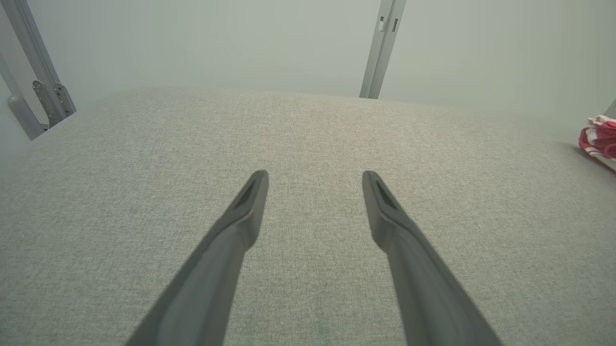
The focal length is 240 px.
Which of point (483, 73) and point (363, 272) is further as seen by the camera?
point (483, 73)

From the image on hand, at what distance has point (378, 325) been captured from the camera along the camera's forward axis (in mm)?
158

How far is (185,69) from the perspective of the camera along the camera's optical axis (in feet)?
2.218

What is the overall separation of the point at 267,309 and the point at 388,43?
75.7 centimetres

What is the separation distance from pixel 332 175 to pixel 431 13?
67.0cm

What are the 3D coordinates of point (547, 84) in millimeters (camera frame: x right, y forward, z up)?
(835, 789, 289)

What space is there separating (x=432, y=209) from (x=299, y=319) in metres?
0.165

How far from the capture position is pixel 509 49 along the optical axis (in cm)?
71.3

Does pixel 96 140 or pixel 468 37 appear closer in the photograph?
pixel 96 140

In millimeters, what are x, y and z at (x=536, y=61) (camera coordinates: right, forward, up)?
(745, 738, 348)

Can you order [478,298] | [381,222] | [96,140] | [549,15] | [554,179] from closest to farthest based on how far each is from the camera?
1. [381,222]
2. [478,298]
3. [96,140]
4. [554,179]
5. [549,15]

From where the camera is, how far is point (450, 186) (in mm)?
265

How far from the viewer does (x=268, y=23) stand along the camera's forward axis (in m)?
0.636

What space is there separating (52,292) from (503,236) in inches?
14.36

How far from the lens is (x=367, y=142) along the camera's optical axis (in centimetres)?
31.9

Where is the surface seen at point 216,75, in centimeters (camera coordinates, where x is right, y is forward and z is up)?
(-28.0, 70.2, 27.5)

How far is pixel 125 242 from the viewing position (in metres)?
0.175

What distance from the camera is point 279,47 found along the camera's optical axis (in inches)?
26.58

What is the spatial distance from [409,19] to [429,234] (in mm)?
675

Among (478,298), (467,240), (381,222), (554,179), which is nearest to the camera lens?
(381,222)

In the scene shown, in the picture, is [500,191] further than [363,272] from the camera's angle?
Yes

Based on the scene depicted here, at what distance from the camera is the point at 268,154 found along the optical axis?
0.893 ft

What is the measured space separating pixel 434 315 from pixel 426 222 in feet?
0.603
